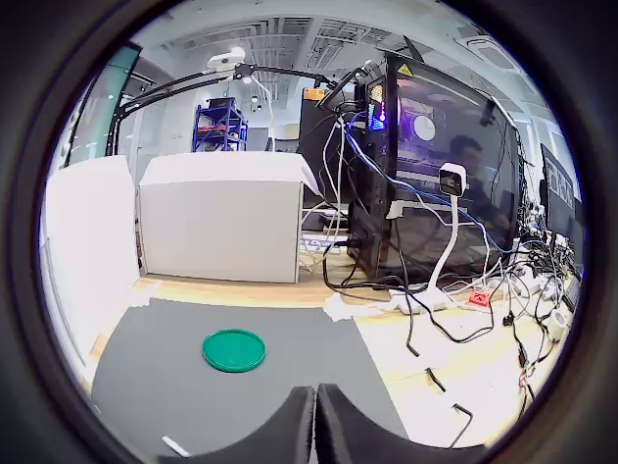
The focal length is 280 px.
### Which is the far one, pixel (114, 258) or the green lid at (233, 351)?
pixel (114, 258)

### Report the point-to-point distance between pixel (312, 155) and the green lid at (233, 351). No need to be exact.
0.47 meters

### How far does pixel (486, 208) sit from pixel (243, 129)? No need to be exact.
4.93 meters

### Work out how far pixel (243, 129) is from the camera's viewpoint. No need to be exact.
4.76 meters

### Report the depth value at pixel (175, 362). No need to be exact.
0.26 meters

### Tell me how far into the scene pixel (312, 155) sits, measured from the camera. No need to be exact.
0.63 meters

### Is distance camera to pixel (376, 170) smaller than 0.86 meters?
yes

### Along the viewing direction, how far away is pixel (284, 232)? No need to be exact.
0.49 meters

